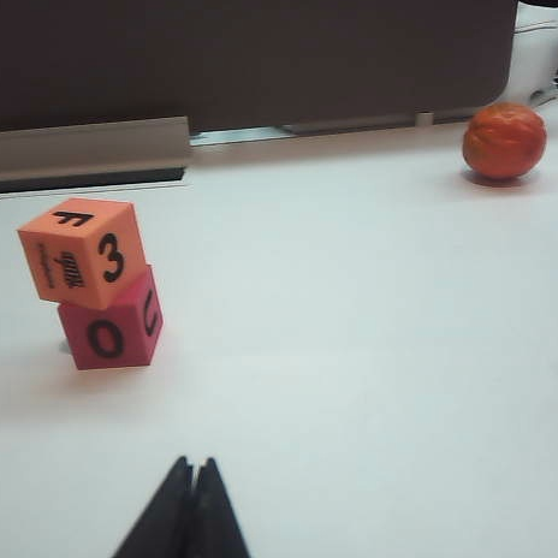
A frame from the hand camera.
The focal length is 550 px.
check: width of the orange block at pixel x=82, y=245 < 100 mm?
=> Yep.
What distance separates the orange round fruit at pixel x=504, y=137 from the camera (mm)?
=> Roughly 526 mm.
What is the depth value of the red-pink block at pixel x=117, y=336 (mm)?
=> Roughly 352 mm.
